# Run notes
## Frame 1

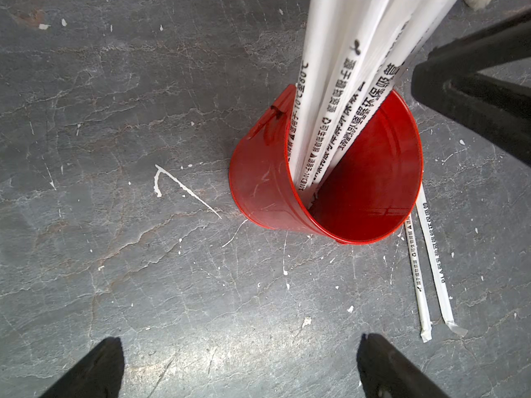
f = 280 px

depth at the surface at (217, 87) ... 248 mm.
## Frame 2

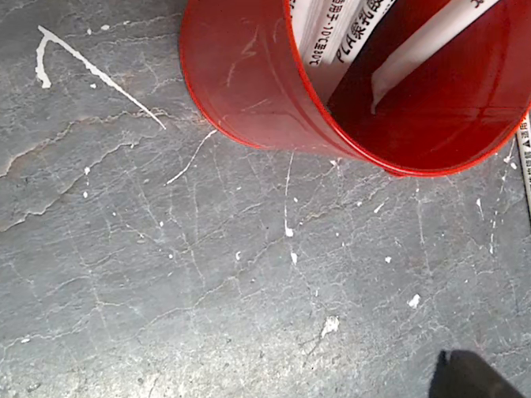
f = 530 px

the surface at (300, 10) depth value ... 162 mm.
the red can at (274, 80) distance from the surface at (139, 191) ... 101 mm.
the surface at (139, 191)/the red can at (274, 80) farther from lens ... The surface at (139, 191).
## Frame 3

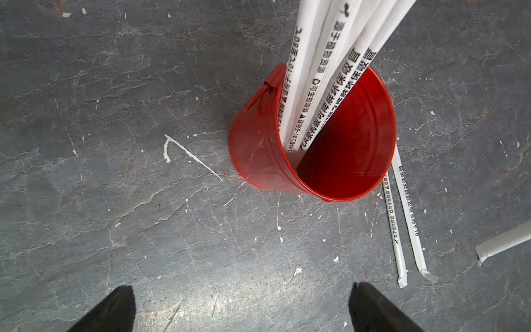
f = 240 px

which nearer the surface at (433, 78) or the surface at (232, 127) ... The surface at (232, 127).
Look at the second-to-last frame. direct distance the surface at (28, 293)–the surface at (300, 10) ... 159 mm.
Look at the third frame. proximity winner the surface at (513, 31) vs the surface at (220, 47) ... The surface at (220, 47).
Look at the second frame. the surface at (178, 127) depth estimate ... 244 mm.
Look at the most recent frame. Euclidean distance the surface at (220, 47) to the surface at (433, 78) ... 314 mm.
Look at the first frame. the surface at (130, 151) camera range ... 217 mm.
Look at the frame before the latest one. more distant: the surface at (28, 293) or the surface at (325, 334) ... The surface at (325, 334).
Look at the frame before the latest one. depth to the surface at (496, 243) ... 330 mm.
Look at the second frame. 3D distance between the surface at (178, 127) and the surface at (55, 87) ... 58 mm.
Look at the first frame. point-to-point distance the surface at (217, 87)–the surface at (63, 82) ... 121 mm.
